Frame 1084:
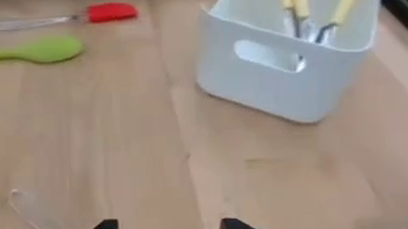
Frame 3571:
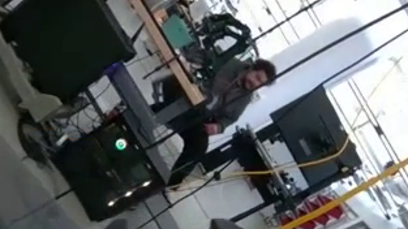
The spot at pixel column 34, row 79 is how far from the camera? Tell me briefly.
Somewhere near 86.2 inches.
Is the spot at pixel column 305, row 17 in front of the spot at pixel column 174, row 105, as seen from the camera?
Nope.
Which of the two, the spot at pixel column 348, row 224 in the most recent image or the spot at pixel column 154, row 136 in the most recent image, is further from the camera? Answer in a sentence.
The spot at pixel column 348, row 224 in the most recent image is the farther one.
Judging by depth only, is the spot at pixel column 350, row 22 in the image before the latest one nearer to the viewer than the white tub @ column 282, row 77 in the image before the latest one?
Nope.
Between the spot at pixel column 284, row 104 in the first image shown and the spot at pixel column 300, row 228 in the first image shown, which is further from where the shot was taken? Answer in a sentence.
The spot at pixel column 284, row 104 in the first image shown is the farther one.
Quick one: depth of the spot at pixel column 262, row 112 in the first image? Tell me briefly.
Estimated at 16.0 inches.
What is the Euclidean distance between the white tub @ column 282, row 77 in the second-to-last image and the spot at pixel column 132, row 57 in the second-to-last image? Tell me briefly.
Roughly 6.2 inches.
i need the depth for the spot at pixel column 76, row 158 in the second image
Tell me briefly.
Around 89.3 inches.
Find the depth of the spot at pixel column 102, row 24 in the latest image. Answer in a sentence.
It's roughly 82.9 inches from the lens.
